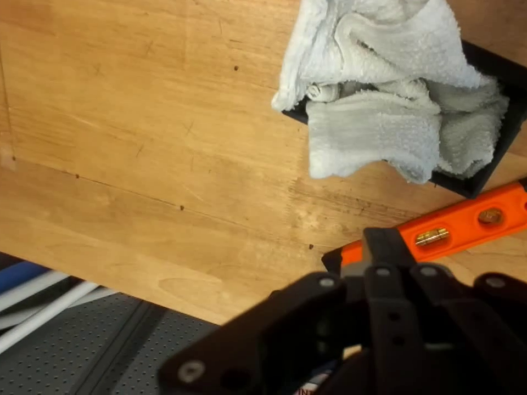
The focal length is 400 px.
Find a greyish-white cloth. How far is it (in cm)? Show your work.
Location: (407, 108)
Endpoints: (278, 91), (498, 91)
Apparent size = 498 - 278 = 220 px
Actual size ~ 12.8 cm
Depth = focal length * actual size / apparent size = 400 * 12.8 / 220 = 23.3 cm
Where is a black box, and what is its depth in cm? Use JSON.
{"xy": [523, 83], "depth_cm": 21.8}
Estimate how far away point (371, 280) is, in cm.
12.3
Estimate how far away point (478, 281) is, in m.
0.12
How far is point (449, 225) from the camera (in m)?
0.38
